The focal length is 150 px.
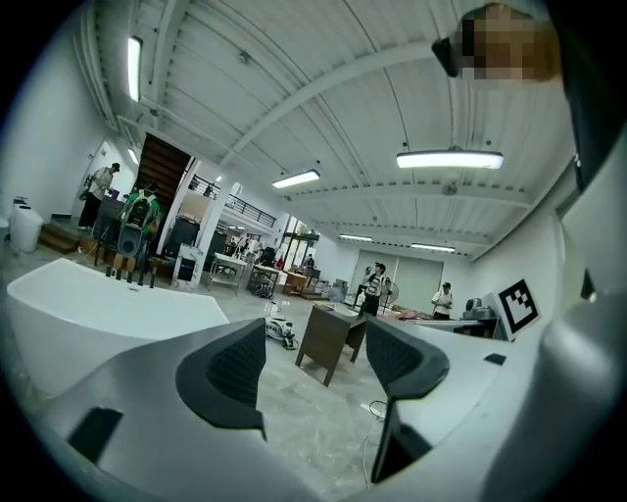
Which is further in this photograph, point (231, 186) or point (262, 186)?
point (262, 186)

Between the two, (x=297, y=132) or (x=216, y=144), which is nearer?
(x=297, y=132)

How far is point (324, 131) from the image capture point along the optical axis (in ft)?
5.461

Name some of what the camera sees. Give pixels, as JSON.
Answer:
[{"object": "tub", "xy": [87, 313]}]

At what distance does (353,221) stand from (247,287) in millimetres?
3770

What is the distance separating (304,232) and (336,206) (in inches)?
76.05

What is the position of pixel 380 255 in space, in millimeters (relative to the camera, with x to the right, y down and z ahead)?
(2242, 225, 4999)

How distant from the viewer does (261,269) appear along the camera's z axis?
3837 mm

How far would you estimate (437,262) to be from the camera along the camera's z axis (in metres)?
3.983

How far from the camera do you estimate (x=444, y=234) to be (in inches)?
119.71

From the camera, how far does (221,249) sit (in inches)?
135.21

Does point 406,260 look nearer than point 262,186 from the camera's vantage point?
No

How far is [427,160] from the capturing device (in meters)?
1.240

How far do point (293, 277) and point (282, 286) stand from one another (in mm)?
652

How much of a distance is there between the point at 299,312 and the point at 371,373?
7.522 ft

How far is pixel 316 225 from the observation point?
16.113ft

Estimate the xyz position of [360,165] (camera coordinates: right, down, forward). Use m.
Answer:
(0.667, -1.314, 2.083)

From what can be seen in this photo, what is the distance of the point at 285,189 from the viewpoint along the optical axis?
3.733 metres
